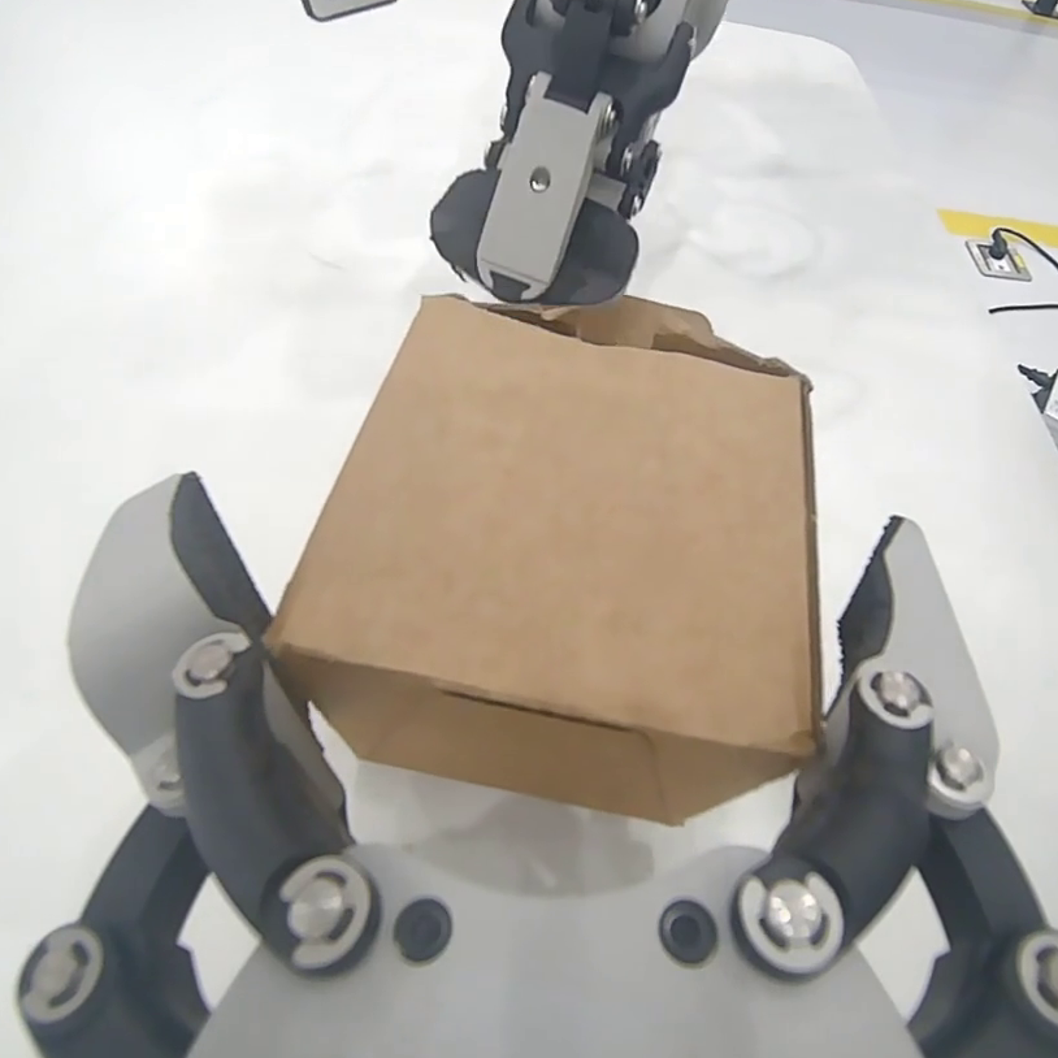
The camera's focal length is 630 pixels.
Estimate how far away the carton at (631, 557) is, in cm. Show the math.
Actual span ≈ 8.1 cm
Edges: (331, 493), (818, 597)
Span in pixels = √((818 - 331)² + (597 - 493)²) = 498 px
Depth = focal length · actual span / span in pixels = 630 · 8.1 / 498 = 10.2 cm
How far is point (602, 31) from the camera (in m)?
0.15
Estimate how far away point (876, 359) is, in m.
0.26
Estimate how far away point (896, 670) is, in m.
0.09
